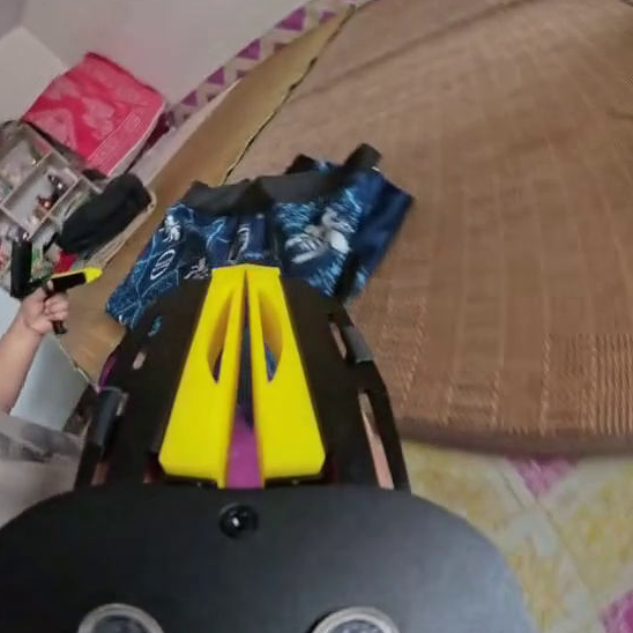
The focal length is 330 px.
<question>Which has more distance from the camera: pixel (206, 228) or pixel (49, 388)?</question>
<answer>Pixel (49, 388)</answer>
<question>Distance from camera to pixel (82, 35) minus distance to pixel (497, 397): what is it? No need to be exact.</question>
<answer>About 1.7 m</answer>
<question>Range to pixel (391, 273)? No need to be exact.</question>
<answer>About 0.4 m</answer>
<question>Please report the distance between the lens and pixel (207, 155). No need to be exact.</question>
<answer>About 1.3 m</answer>
